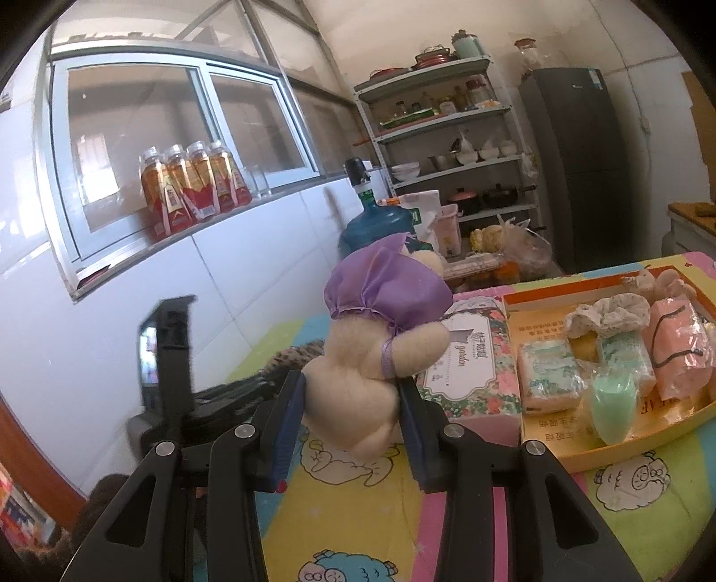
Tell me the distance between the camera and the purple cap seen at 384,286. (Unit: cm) 11.4 cm
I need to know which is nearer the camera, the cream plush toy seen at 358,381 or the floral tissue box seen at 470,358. the cream plush toy
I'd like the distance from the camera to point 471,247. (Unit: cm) 134.1 cm
